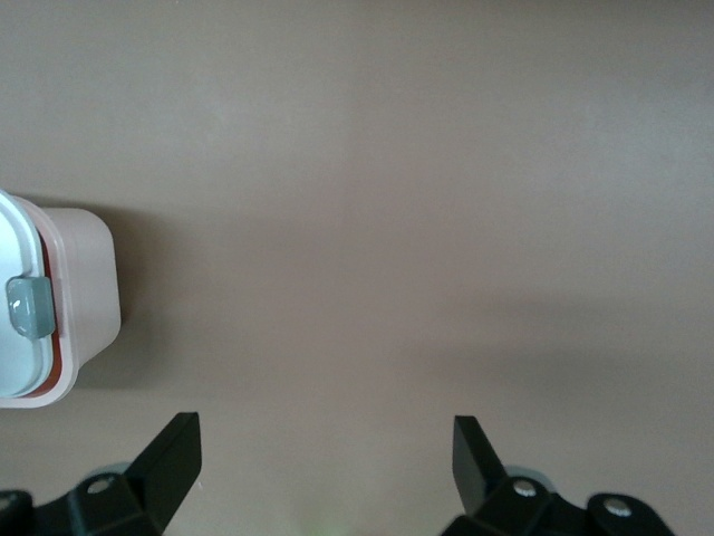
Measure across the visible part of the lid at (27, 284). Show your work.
Real size ≈ 18.9 cm
Edges: (27, 214), (27, 392)
Apparent size = 392 − 214 = 178 px
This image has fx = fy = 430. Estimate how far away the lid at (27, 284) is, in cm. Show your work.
Depth = focal length × real size ÷ apparent size = 430 × 18.9 ÷ 178 = 45.7 cm
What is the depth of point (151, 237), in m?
0.59
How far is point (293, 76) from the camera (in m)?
0.54
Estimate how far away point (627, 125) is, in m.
0.53
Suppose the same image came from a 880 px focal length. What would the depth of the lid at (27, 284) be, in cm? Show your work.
Depth = focal length × real size ÷ apparent size = 880 × 18.9 ÷ 178 = 93.4 cm
